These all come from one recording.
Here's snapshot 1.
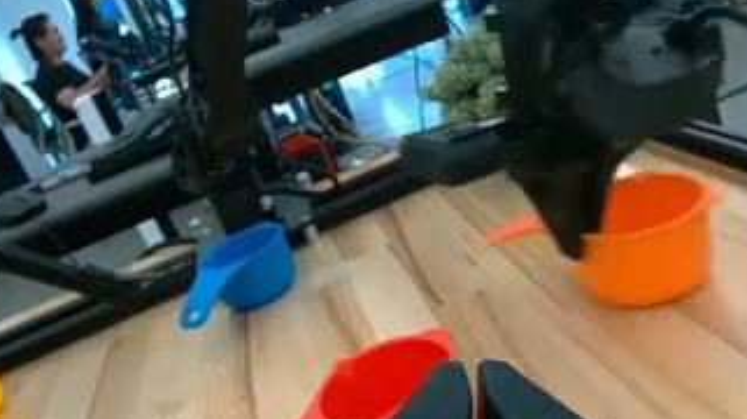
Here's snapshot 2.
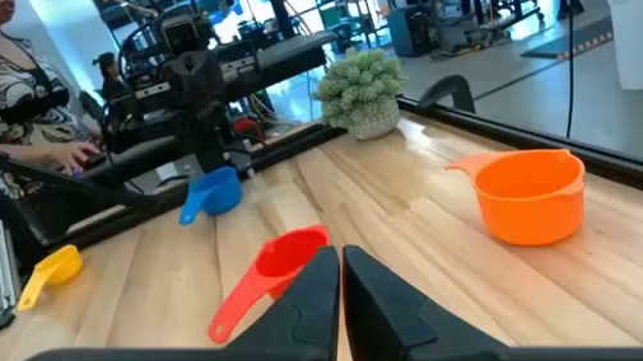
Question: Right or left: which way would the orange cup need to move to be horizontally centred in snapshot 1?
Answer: left

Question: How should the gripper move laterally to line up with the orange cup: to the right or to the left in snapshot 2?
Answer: right

